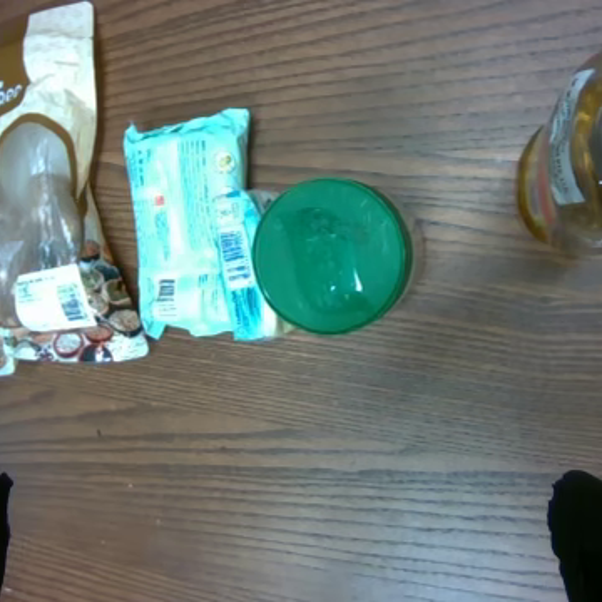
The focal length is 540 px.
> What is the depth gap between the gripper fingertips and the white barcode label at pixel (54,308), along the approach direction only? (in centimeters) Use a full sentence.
The remaining forward travel before the fingers are even with the white barcode label at pixel (54,308) is 22.5 cm.
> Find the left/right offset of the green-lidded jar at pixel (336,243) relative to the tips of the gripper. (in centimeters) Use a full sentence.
In the left-right direction, the green-lidded jar at pixel (336,243) is displaced from the claw by 1.7 cm right.
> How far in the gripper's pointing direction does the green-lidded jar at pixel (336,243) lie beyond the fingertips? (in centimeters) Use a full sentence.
To be level with the green-lidded jar at pixel (336,243), the gripper must still advance 14.1 cm.
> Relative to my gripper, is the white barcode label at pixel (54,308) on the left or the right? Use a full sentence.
For alignment with the white barcode label at pixel (54,308), the direction of travel is left.
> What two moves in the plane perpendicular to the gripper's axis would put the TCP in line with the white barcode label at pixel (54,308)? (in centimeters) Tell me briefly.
Go 14.7 cm left and 7.2 cm down.
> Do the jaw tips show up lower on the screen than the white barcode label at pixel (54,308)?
Yes.
